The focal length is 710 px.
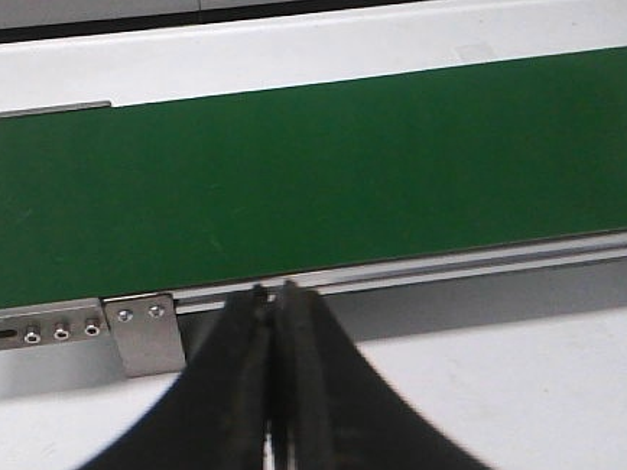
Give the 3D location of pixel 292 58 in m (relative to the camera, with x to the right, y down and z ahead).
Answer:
(-0.017, -0.148, 0.587)

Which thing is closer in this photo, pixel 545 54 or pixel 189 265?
pixel 189 265

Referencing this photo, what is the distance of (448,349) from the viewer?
1.341 ft

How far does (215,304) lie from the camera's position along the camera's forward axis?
1.184 ft

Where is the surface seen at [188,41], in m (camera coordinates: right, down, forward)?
(-0.109, -0.169, 0.604)

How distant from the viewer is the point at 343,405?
0.263ft

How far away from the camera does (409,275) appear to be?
369mm

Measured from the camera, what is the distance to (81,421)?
0.379 meters

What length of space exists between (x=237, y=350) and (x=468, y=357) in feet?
1.081

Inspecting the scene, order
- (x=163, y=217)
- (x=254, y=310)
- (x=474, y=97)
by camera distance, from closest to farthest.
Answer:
(x=254, y=310) < (x=163, y=217) < (x=474, y=97)

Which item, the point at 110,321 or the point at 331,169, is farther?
the point at 331,169

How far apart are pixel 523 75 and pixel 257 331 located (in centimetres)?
40.1

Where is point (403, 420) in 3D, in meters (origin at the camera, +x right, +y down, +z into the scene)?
(0.010, 0.020, 0.079)

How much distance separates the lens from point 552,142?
0.417 metres

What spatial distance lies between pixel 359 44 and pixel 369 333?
0.287 metres

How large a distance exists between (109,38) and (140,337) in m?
0.340

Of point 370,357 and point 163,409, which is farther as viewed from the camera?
point 370,357

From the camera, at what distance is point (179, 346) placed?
38.2 cm

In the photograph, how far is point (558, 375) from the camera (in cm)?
39.9

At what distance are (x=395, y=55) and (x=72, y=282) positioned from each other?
0.351 meters

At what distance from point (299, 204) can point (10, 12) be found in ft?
1.212

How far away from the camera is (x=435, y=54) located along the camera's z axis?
1.942 feet

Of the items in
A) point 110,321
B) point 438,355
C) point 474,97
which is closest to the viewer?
point 110,321
